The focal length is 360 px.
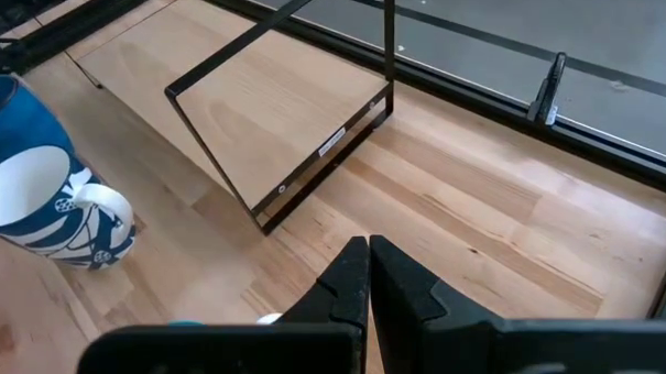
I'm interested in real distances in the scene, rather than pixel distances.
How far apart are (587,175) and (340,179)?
23.3 cm

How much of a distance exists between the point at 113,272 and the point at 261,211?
159 mm

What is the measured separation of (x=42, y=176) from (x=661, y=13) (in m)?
2.472

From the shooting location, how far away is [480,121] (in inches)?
15.20

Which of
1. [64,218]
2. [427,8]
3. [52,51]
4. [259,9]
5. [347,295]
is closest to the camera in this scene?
[347,295]

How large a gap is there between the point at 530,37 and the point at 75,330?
2.102 m

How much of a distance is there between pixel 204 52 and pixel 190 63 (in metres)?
0.024

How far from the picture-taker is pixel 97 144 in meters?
0.461

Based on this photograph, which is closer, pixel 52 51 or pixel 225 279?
pixel 225 279

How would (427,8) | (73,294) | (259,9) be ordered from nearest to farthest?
(73,294), (259,9), (427,8)

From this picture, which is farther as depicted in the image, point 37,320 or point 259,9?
point 259,9

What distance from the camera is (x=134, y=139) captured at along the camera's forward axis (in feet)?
1.494

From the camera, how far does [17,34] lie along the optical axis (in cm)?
63.8

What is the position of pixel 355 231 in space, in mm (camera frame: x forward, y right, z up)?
(334, 21, -42)

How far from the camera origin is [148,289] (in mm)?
332

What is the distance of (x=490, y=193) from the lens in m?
0.336

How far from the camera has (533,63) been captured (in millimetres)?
1673

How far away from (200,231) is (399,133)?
9.17 inches

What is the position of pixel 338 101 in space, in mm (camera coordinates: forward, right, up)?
(371, 6, 89)

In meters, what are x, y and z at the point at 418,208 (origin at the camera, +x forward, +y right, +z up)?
(0.338, 0.081, -0.020)

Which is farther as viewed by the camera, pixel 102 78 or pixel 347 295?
pixel 102 78

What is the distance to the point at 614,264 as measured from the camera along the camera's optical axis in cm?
28.2

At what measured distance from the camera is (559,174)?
0.335 m
